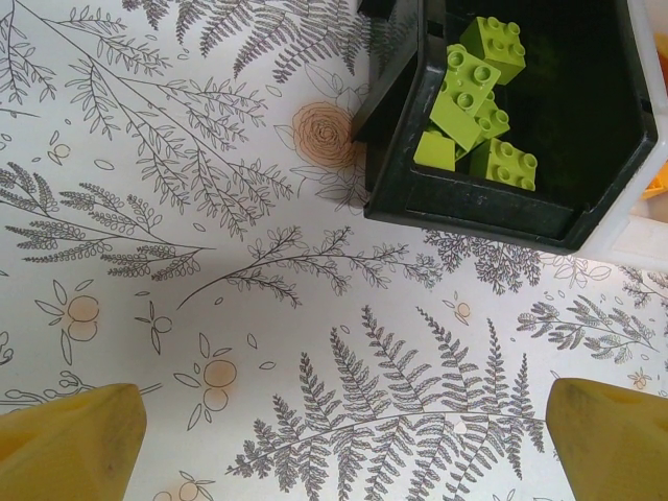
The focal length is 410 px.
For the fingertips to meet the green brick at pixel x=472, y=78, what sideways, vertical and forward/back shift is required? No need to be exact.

right by 7 centimetres, up by 6 centimetres, forward by 16 centimetres

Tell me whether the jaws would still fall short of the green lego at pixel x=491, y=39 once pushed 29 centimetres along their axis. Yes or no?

no

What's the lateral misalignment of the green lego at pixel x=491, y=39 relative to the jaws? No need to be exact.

right by 9 centimetres

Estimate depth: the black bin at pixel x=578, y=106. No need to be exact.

21 centimetres

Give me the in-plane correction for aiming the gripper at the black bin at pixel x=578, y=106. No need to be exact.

right by 13 centimetres, up by 5 centimetres

